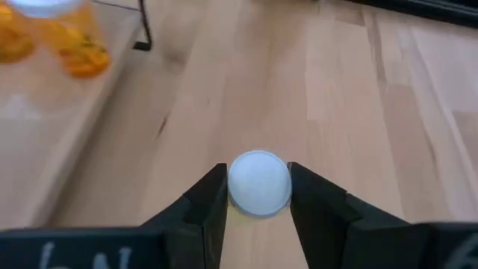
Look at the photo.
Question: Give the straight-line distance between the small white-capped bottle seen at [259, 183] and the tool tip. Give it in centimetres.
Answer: 1.7

